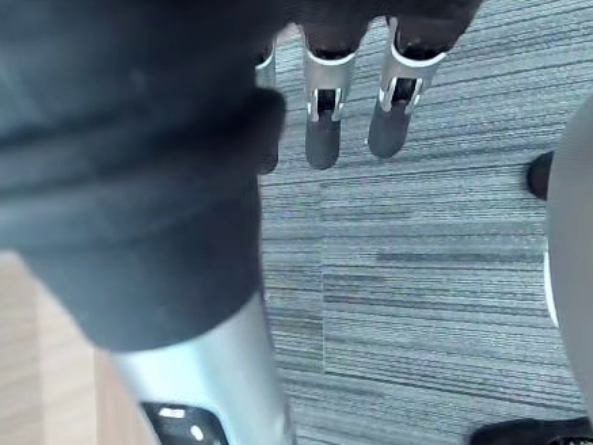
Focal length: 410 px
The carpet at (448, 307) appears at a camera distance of 59 cm.
